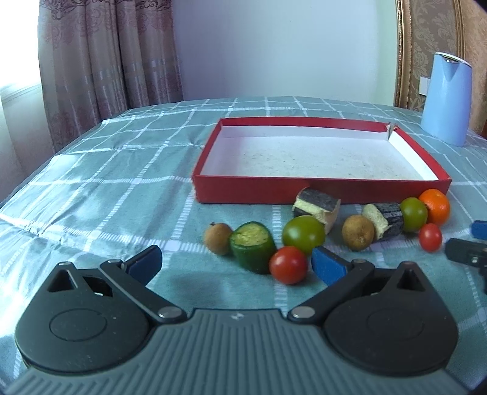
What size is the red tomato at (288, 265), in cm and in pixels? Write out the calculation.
Actual size: about 2.6 cm
Edge pixels: (276, 280), (302, 251)
Apparent size = sqrt((302 - 276)^2 + (280 - 251)^2) = 39 px
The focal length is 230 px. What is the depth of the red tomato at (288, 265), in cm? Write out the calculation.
Distance from the camera = focal length * actual size / apparent size = 230 * 2.6 / 39 = 15.3 cm
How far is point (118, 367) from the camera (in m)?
0.035
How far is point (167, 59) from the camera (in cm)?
116.2
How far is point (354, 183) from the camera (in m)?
0.201
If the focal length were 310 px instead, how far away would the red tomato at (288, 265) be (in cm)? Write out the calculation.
Distance from the camera = focal length * actual size / apparent size = 310 * 2.6 / 39 = 20.7 cm
